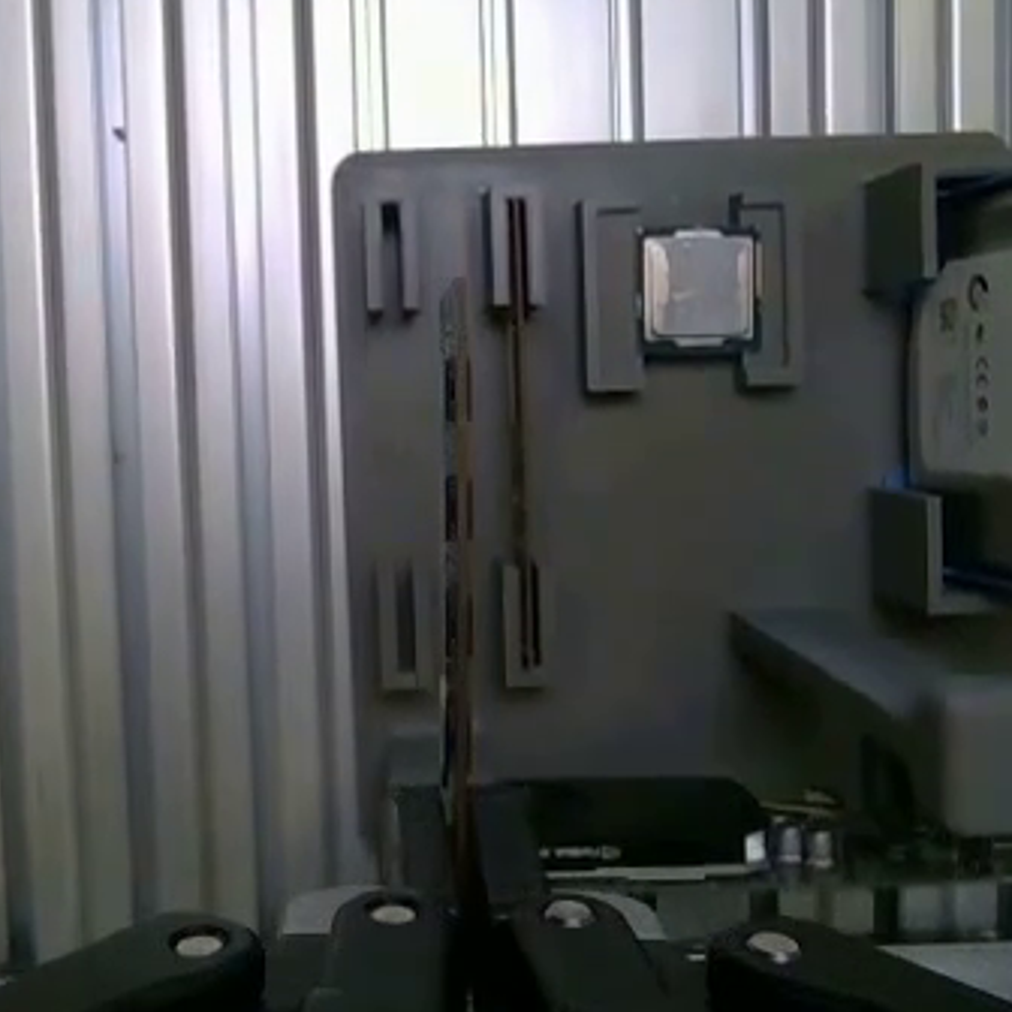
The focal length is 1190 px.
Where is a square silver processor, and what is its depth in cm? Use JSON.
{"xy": [700, 272], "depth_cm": 34.4}
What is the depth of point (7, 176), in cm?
35.9
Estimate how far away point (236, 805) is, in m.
0.370
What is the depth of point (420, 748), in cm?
35.8
